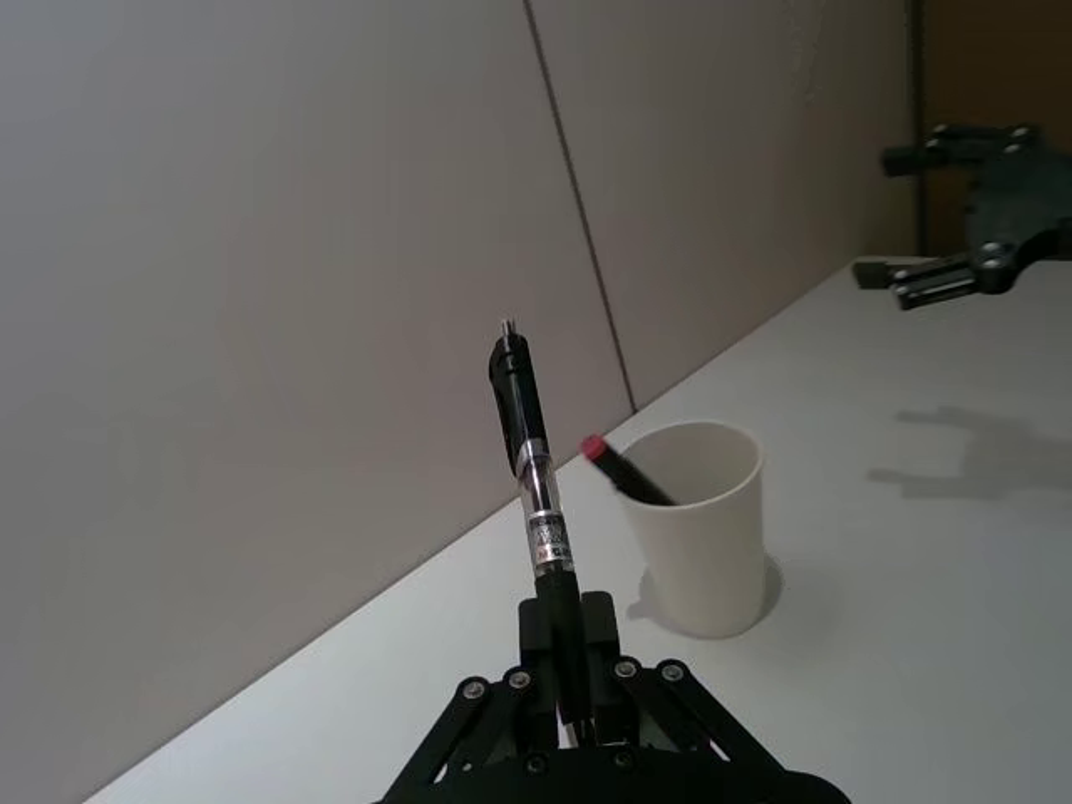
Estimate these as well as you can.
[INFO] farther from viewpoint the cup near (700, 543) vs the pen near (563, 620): the cup
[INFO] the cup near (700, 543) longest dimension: 124 millimeters
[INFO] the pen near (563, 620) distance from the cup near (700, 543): 210 millimeters
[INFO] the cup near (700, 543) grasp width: 69 millimeters
